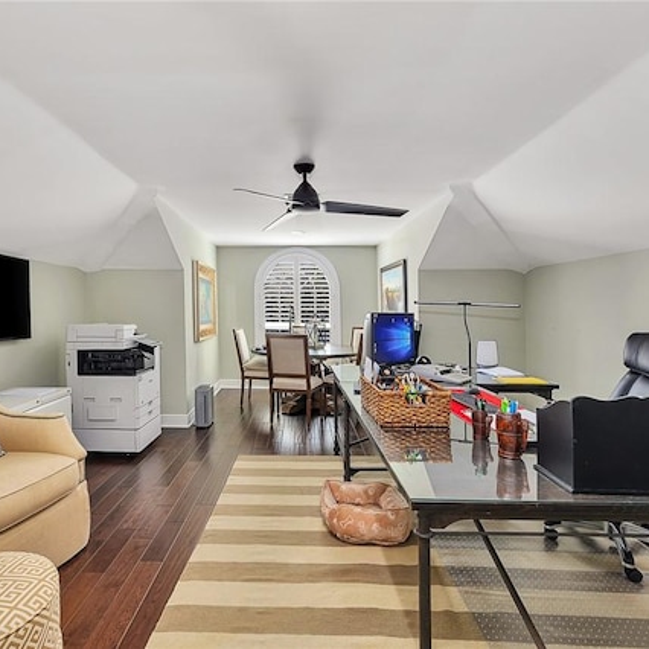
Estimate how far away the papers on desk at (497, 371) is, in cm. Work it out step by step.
Opposite edges: (476, 373), (522, 372)
Real span ≈ 32.7 cm
Span in the image = √((522 − 476)² + (373 − 372)²) = 46 px
Focal length ≈ 470 px
Distance = focal length × real span / span in the image = 470 × 32.7 / 46 = 334.1 cm
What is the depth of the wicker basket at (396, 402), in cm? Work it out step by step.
Opposite edges: (361, 402), (450, 407)
Real span ≈ 35.7 cm
Span in the image = √((450 − 361)² + (407 − 402)²) = 89 px
Distance = focal length × real span / span in the image = 470 × 35.7 / 89 = 188.5 cm
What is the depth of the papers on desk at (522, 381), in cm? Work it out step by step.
Opposite edges: (498, 380), (547, 381)
Real span ≈ 31.8 cm
Span in the image = √((547 − 498)² + (381 − 380)²) = 49 px
Distance = focal length × real span / span in the image = 470 × 31.8 / 49 = 305.0 cm
